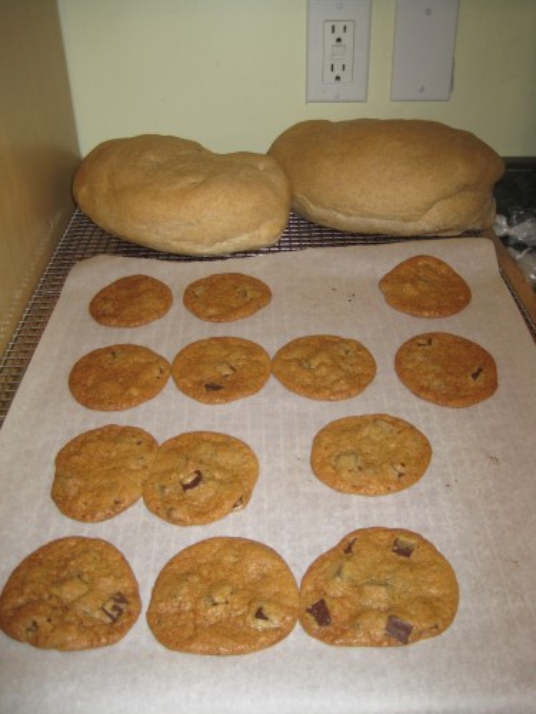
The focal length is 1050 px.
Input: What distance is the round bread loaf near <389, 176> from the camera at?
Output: Around 100.2 centimeters
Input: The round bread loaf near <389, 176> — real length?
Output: Around 22.0 centimeters
